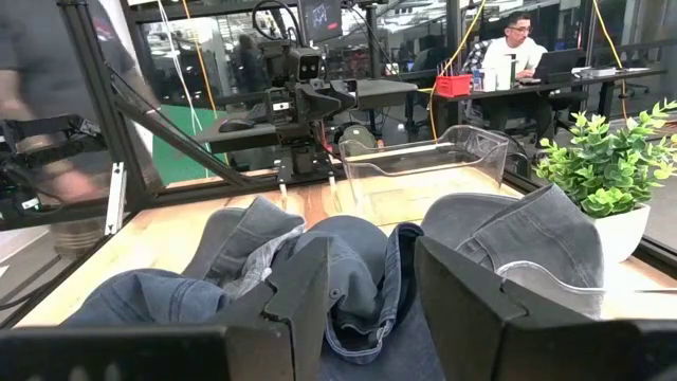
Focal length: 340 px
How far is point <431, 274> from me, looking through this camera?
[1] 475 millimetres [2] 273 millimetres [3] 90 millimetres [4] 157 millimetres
3
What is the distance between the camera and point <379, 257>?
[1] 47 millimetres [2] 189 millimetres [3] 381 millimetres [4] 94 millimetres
3
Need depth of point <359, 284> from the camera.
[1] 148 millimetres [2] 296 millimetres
2
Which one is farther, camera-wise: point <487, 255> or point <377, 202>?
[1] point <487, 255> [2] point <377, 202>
2
